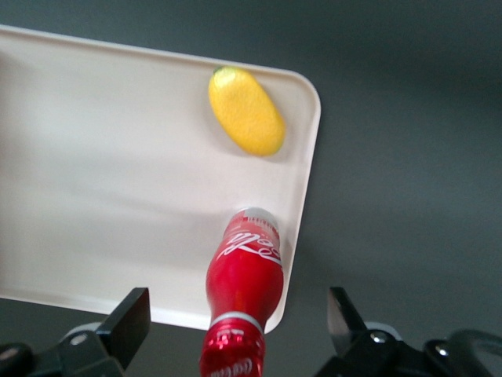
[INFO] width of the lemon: 4 centimeters
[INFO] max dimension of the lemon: 8 centimeters
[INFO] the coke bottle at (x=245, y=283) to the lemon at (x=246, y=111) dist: 14 centimeters
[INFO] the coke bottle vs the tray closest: the coke bottle
